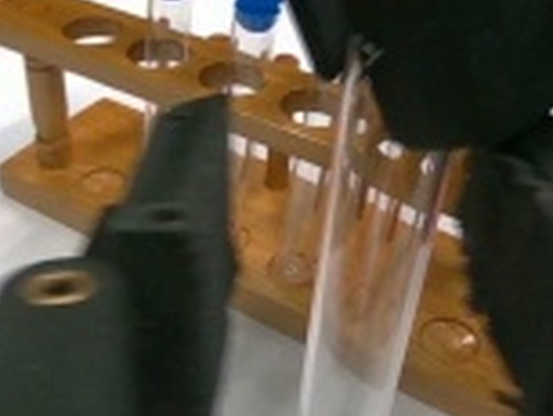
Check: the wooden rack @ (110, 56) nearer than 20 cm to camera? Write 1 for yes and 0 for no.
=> 0
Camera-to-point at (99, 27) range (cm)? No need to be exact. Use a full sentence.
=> The point at (99, 27) appears at a camera distance of 28 cm.
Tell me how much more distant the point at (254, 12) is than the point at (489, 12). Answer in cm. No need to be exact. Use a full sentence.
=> Relative to the camera, the point at (254, 12) is deeper than the point at (489, 12) by 15 cm.
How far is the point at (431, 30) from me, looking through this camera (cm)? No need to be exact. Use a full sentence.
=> In camera coordinates, the point at (431, 30) has a depth of 8 cm.
